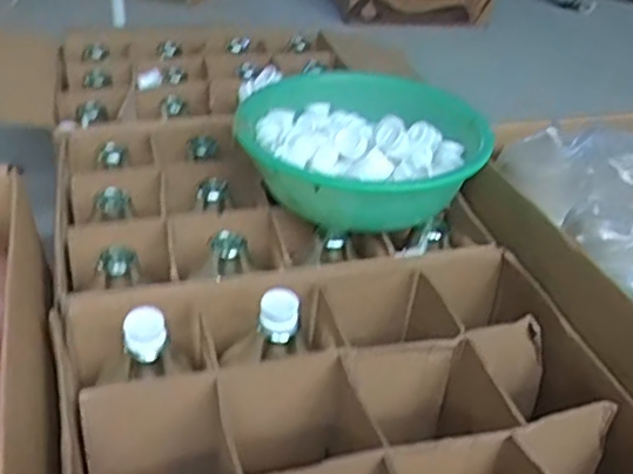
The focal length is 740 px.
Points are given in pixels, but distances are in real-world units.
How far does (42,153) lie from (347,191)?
1.853ft

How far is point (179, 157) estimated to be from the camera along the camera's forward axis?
1.209 m

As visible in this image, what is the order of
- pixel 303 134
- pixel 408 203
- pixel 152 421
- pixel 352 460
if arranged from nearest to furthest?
pixel 352 460, pixel 152 421, pixel 408 203, pixel 303 134

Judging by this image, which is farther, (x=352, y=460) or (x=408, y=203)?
(x=408, y=203)

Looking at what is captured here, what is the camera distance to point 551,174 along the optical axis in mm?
1107

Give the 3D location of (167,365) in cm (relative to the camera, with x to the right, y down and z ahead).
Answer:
(-17.0, 14.7, 85.0)

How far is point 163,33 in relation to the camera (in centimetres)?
177.3

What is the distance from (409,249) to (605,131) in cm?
36.6

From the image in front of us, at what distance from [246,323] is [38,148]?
53.2 centimetres

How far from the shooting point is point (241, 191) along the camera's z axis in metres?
1.215

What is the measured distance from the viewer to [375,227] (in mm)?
1024

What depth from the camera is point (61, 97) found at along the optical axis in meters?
1.501

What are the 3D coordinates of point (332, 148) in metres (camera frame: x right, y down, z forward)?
(0.024, -0.128, 1.074)

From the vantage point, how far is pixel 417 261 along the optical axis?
1014 millimetres

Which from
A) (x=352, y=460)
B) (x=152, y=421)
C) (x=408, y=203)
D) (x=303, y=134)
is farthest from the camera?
(x=303, y=134)

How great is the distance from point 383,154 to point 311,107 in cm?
17.1

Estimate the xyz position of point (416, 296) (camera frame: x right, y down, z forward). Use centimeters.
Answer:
(13.2, 7.8, 98.2)

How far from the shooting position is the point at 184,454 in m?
0.814

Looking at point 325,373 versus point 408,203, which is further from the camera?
point 408,203

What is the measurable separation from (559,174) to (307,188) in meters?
0.387

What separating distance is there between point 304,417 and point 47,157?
662mm

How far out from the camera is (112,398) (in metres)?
0.768

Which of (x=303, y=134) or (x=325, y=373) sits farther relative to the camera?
(x=303, y=134)
